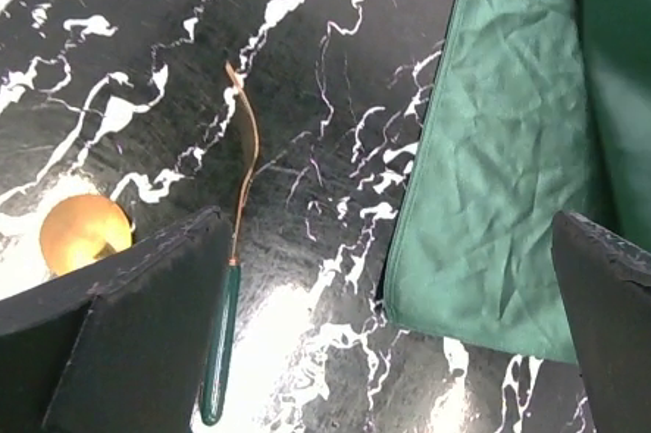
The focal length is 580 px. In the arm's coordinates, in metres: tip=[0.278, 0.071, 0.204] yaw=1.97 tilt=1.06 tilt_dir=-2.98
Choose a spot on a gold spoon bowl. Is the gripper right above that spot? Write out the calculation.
Gold spoon bowl: pixel (77, 232)
Where the gripper would land: (264, 224)
Error right in the picture ≈ -0.092 m
Error up in the picture ≈ -0.006 m
Picture right, in the arm's axes = (cos(yaw), sin(yaw)) = (cos(1.97), sin(1.97)) = (-0.389, 0.921)
Picture up, in the arm's axes = (-sin(yaw), cos(yaw)) = (-0.921, -0.389)
Move = error right × picture right + error up × picture up = -0.092 × (-0.389, 0.921) + (-0.006) × (-0.921, -0.389) = (0.041, -0.082) m
Goal = tip + move = (0.278, 0.071) + (0.041, -0.082) = (0.319, -0.011) m
Length of the move = √(0.041² + (-0.082)²) = 0.092 m
Lined up (within 0.02 m)? 0.092 ≥ 0.02, so no
